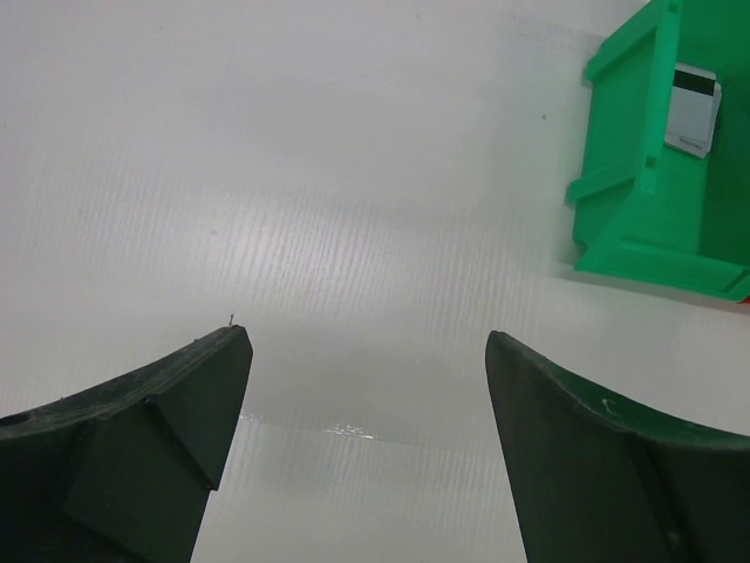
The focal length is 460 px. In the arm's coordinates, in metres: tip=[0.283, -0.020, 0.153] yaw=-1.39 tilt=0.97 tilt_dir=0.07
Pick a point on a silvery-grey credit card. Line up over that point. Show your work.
Silvery-grey credit card: pixel (691, 108)
Where the gripper would land: (339, 326)
Offset right in the image ≈ 0.250 m
Offset up in the image ≈ 0.158 m
Image right, in the arm's axes = (cos(yaw), sin(yaw)) = (cos(-1.39), sin(-1.39)) = (0.180, -0.984)
Image up, in the arm's axes = (-sin(yaw), cos(yaw)) = (0.984, 0.180)
Move = offset right × image right + offset up × image up = 0.250 × (0.180, -0.984) + 0.158 × (0.984, 0.180) = (0.200, -0.218) m
Target = tip + move = (0.283, -0.020) + (0.200, -0.218) = (0.483, -0.238) m
Distance to move = √(0.200² + (-0.218)²) = 0.296 m
Already lined up (within 0.02 m)? 0.296 ≥ 0.02, so no
